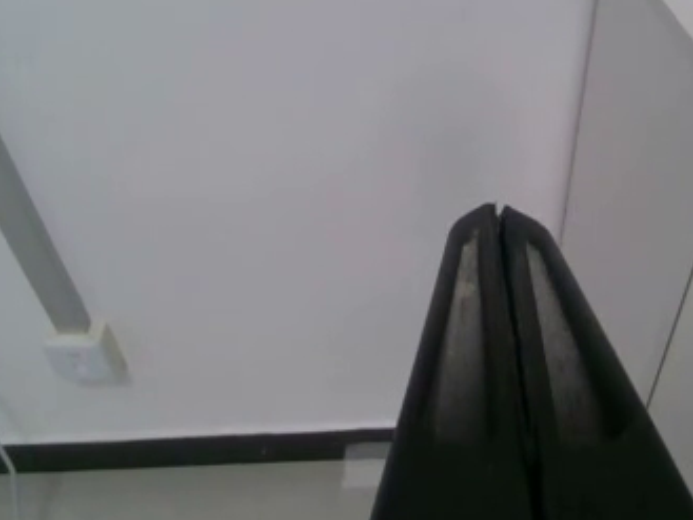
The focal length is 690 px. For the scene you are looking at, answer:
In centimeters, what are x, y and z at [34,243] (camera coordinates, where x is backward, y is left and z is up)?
(-79.8, 33.2, 1.8)

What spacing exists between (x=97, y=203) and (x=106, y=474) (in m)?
0.535

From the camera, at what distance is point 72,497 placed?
1.099m

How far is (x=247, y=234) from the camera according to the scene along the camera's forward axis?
31.08 inches

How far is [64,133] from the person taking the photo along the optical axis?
28.13 inches

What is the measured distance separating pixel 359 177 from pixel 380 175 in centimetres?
2.2

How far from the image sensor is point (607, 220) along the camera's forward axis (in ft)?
1.887

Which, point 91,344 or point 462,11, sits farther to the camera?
point 91,344

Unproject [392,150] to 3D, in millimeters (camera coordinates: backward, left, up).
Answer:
(-704, -49, 111)

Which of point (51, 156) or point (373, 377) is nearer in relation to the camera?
point (51, 156)

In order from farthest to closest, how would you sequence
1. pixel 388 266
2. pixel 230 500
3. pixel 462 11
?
pixel 230 500 > pixel 388 266 > pixel 462 11

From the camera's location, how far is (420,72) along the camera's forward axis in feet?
2.115

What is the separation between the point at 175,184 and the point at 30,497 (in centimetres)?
63.8

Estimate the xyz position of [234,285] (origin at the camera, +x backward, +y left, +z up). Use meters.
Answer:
(-0.845, 0.128, -0.030)

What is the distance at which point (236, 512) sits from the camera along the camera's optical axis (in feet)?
3.447

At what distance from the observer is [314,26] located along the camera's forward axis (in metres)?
0.622

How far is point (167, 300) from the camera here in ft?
2.843

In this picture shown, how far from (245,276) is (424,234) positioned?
21.9cm

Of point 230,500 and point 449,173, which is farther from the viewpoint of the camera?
point 230,500

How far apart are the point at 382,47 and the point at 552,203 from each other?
256 millimetres

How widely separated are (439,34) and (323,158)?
175mm

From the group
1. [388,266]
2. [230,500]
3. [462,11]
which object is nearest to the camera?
[462,11]

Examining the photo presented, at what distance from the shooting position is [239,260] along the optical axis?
32.20 inches
